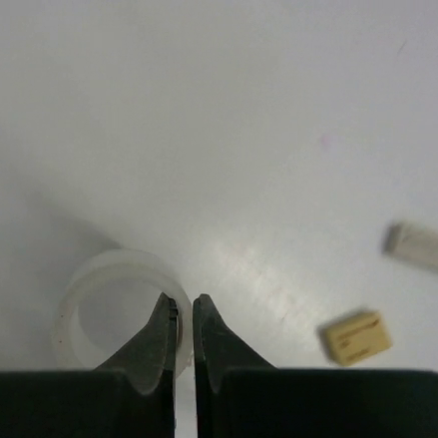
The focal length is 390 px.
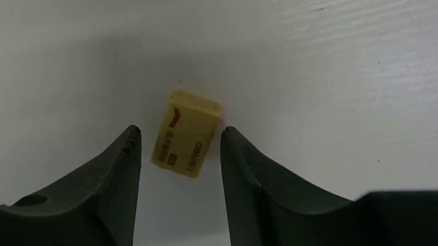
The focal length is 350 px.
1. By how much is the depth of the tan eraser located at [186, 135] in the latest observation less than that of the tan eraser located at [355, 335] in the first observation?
7.6 cm
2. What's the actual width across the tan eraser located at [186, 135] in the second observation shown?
2.2 cm
